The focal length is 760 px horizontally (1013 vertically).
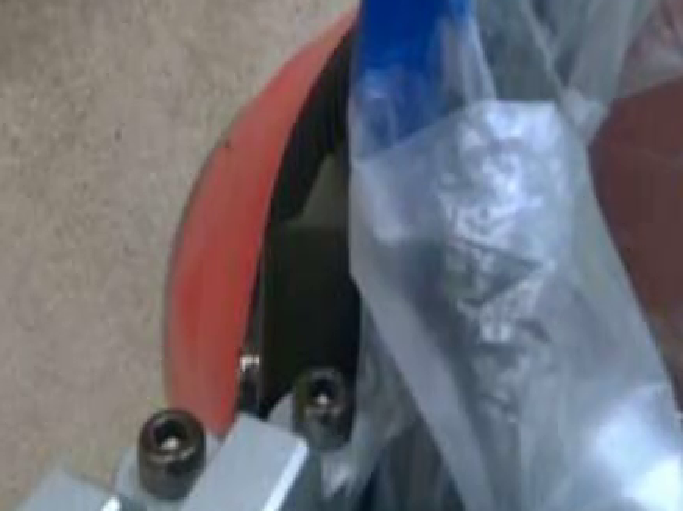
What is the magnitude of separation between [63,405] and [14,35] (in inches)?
7.44

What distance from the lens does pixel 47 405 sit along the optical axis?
1.503ft

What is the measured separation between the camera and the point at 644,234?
6.60 inches

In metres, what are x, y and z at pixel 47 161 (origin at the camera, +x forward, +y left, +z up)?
(0.486, 0.193, 0.047)

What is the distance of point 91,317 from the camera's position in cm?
47.8

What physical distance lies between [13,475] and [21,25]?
0.222m

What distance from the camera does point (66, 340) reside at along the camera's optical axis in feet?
1.541

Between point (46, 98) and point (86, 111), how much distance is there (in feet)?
0.088

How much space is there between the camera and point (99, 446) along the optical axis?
1.527 feet

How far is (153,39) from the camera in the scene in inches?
21.00

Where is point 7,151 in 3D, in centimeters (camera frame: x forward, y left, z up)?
(47.6, 21.6, 5.0)

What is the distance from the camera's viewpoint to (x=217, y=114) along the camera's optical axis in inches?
21.46

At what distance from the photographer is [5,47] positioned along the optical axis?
0.488 meters

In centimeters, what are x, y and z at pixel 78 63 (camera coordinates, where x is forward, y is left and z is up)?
(50.7, 18.0, 9.9)

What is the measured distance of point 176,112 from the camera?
530 mm
